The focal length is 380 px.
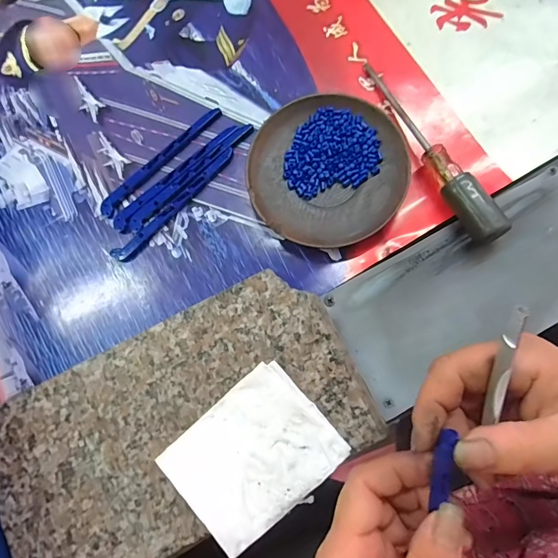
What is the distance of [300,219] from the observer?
281 mm

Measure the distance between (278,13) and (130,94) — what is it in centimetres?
14.1

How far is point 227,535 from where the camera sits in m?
0.23

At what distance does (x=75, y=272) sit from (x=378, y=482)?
25.5 centimetres

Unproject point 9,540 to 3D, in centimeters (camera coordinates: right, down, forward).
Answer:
(-17.0, 16.5, 24.2)

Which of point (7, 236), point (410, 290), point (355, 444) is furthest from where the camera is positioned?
point (7, 236)

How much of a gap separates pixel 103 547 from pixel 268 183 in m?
0.26

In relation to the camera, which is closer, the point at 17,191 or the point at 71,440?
the point at 71,440

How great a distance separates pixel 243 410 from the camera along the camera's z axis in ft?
0.79

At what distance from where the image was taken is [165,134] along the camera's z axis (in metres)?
0.31

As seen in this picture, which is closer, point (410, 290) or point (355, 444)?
point (355, 444)

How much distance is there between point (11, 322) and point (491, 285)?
350 millimetres

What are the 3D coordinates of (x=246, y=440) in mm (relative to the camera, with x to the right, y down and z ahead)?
(-20, 101, 240)

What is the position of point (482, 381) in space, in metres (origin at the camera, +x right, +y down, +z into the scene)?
(0.098, 0.049, 0.184)

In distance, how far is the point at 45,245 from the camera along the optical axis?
301 mm

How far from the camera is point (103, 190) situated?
0.31 meters

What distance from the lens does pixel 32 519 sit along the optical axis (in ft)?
0.80

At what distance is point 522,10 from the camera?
12.03 inches

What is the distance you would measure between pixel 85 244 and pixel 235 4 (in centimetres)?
23.6

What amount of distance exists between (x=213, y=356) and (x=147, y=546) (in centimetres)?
12.1

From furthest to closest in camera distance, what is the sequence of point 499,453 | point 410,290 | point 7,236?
point 7,236 → point 410,290 → point 499,453

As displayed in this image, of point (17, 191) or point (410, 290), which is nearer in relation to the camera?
point (410, 290)

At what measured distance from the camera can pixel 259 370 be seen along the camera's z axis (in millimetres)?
238
